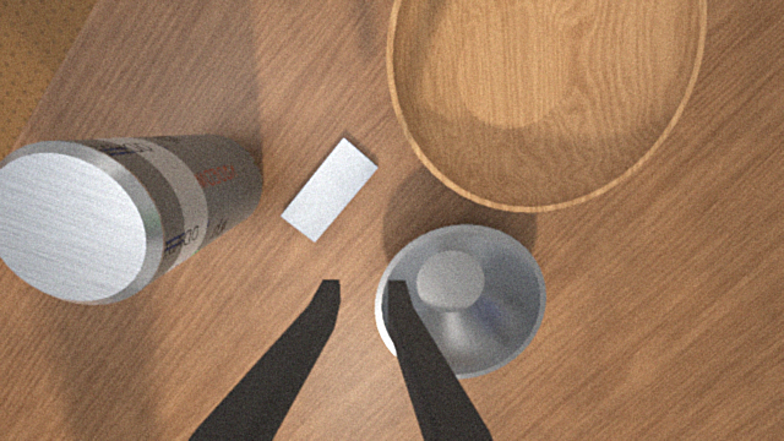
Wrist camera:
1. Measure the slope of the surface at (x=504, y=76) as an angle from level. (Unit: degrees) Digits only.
0
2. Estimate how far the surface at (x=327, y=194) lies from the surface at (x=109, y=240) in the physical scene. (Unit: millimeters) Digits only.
132
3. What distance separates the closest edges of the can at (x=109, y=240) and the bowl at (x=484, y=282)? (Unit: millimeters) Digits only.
97
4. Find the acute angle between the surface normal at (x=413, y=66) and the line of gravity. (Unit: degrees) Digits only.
46
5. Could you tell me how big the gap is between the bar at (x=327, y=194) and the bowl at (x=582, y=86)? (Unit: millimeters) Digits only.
44
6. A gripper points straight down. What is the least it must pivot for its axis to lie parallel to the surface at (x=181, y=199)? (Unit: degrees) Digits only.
0
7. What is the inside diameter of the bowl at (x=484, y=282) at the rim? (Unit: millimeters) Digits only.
107
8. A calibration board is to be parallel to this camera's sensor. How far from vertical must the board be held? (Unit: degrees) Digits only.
75
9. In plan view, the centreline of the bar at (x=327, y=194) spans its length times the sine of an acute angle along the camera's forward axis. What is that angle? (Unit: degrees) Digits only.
49
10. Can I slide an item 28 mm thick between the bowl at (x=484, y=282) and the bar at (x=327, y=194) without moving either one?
yes
